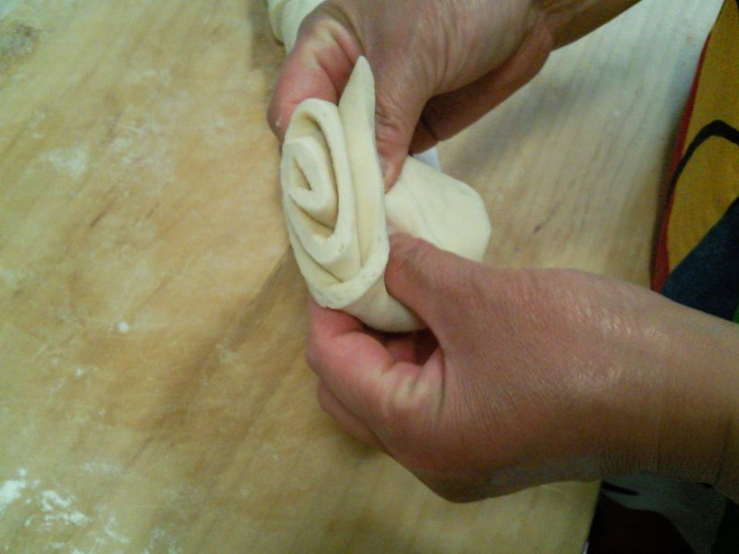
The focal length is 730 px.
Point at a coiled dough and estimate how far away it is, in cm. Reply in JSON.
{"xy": [364, 209], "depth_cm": 26.8}
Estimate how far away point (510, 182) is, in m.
0.377
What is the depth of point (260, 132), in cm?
37.4
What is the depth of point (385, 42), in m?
0.293
